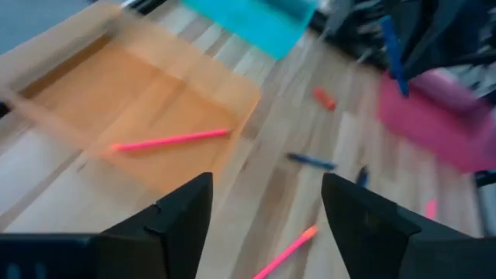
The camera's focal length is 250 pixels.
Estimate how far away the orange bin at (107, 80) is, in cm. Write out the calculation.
Real size ~ 19.6 cm
Opposite edges: (89, 152), (159, 26)
Size in the image = sqrt((159 - 89)**2 + (152 - 26)**2) = 144 px
Distance = focal length * real size / size in the image = 250 * 19.6 / 144 = 34.0 cm
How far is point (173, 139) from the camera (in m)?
0.34
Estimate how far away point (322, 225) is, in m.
0.36
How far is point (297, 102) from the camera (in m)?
0.47
